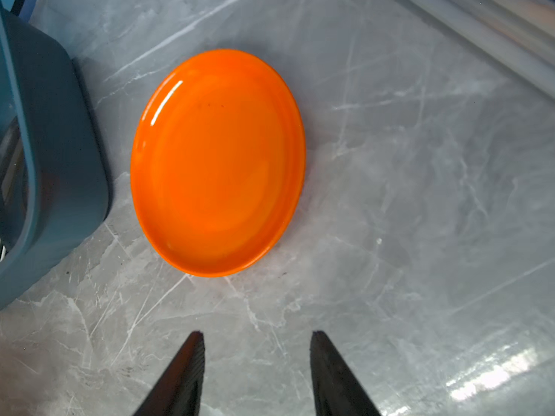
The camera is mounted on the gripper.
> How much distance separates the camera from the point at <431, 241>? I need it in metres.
0.144 metres
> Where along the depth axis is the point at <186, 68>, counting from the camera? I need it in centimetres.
18.5 centimetres
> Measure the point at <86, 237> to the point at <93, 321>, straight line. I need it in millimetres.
81 millimetres
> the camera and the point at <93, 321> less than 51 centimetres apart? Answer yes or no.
Yes
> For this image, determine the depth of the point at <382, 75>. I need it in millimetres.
153 millimetres
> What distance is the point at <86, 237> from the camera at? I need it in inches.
10.0 inches
